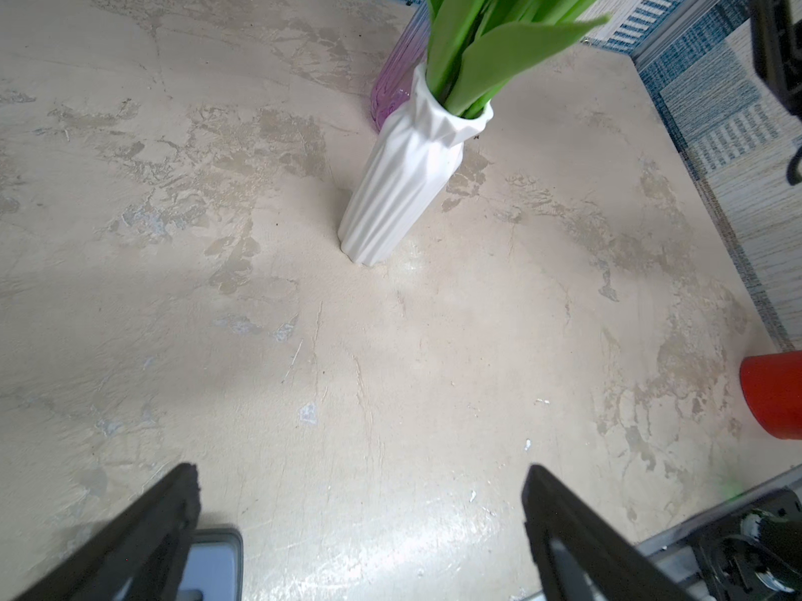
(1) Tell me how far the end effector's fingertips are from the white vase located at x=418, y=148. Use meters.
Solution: 0.182 m
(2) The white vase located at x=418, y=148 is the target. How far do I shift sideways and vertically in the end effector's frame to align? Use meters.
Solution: 0.034 m right, then 0.067 m up
